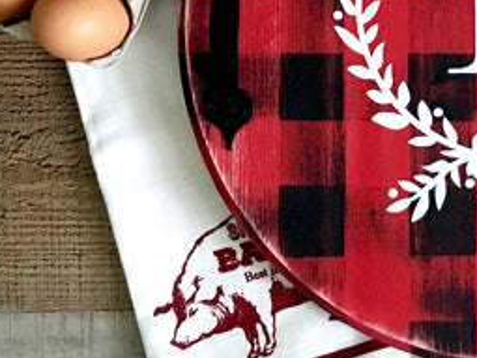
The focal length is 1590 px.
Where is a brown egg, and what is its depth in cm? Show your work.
Pixel: (79, 19)
Opposite edges: (30, 23), (128, 14)
Apparent span = √((128 − 30)² + (23 − 14)²) = 98 px
True span ≈ 5.3 cm
Distance from the camera = focal length × true span / apparent span = 1590 × 5.3 / 98 = 86.0 cm
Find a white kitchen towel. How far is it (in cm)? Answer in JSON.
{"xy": [208, 259], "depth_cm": 94.9}
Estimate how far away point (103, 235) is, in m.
0.97
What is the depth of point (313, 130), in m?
0.91
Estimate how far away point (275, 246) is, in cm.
90.9
